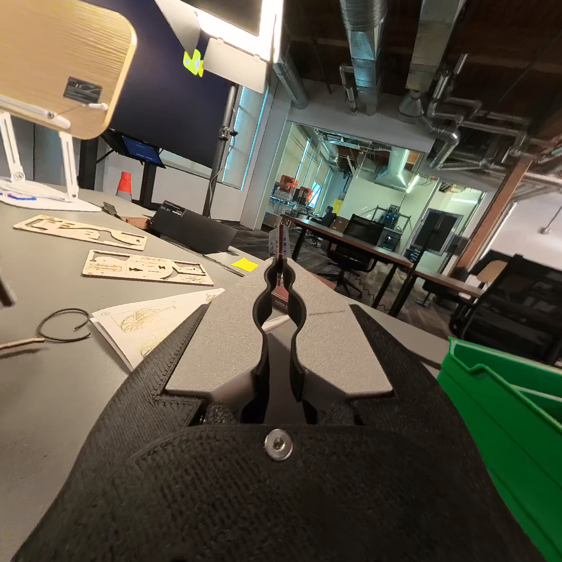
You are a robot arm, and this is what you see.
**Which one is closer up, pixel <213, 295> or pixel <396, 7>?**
Pixel <213, 295>.

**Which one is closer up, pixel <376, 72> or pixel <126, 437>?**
Pixel <126, 437>.

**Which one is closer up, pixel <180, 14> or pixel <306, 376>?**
Pixel <306, 376>.

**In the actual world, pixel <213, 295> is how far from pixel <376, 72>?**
4238 millimeters.

